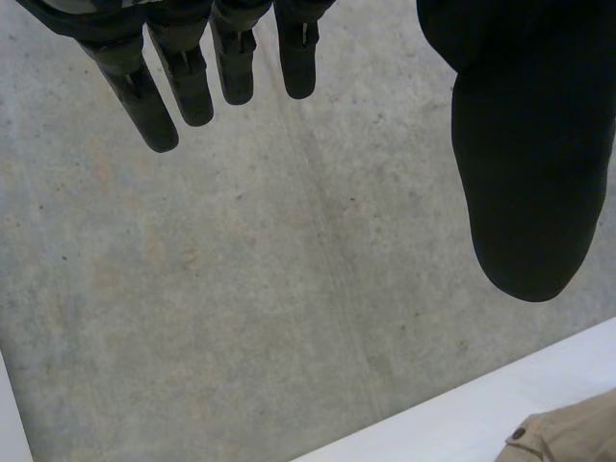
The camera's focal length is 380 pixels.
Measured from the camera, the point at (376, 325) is 74.2 centimetres away.
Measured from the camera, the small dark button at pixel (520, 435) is 47.1 centimetres away.
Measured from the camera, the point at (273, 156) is 72.0 centimetres away.
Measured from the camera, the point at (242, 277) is 69.3 centimetres away.
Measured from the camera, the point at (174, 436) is 65.0 centimetres away.
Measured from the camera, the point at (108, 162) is 65.7 centimetres away.
